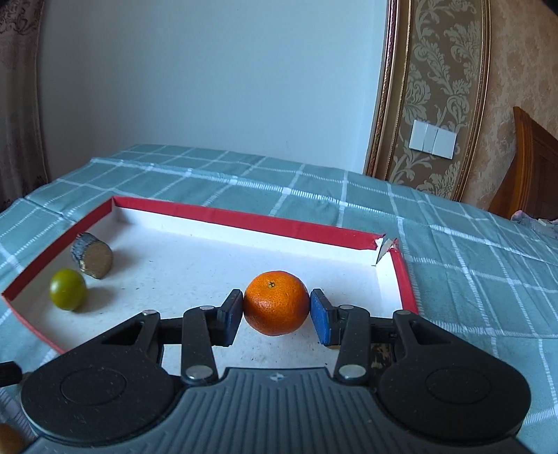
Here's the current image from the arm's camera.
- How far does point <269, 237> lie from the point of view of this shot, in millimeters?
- Approx. 263mm
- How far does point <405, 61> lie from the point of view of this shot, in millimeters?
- Approx. 549mm
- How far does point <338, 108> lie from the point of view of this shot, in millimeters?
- Approx. 708mm
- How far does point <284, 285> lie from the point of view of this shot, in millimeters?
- Approx. 137mm
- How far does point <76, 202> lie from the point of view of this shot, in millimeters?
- Approx. 320mm
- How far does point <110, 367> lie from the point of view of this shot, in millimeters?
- Approx. 50mm
